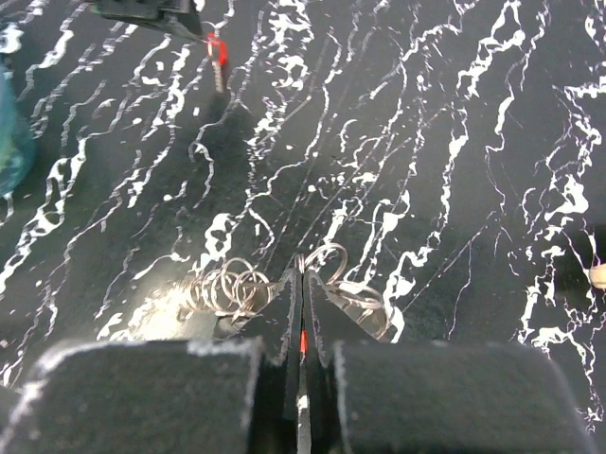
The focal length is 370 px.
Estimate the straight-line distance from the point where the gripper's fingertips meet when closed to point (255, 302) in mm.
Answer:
188

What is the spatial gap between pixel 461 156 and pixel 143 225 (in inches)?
12.40

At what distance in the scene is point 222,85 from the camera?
1.259ft

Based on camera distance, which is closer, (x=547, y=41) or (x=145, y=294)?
(x=145, y=294)

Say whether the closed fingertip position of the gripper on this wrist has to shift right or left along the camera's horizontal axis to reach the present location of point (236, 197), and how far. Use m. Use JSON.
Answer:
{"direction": "left", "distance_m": 0.065}

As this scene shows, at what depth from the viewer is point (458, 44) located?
408 millimetres

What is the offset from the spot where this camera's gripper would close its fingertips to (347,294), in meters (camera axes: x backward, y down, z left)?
(-0.180, 0.037, -0.037)

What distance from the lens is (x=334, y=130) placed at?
37.4cm

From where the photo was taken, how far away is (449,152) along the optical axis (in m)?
0.371

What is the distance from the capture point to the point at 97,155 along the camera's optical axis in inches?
14.08

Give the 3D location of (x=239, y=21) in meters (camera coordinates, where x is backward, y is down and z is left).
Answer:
(-0.407, -0.232, 0.075)

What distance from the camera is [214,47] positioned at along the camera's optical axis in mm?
393

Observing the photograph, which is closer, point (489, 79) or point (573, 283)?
point (573, 283)

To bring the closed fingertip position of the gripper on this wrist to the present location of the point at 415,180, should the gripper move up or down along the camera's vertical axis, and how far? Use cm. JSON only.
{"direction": "up", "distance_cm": 6.9}

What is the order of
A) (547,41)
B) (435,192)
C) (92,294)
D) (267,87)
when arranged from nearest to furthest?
(92,294)
(435,192)
(267,87)
(547,41)

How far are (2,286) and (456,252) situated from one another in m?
0.408

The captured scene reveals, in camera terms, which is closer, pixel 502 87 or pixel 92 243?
pixel 92 243

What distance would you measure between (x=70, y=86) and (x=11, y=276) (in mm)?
198

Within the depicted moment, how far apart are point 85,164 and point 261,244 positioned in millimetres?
190

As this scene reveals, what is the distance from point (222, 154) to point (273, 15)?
0.178 meters

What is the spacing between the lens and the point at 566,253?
0.347 m

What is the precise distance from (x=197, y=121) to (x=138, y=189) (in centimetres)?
8.9

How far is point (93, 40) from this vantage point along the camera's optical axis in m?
0.394

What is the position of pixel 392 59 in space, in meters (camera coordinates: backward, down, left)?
(-0.400, -0.187, -0.093)

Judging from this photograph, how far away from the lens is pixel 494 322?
0.328 m

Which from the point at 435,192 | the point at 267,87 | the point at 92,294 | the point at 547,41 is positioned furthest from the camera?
the point at 547,41

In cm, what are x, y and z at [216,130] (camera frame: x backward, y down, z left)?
(-36.9, -10.0, 9.0)
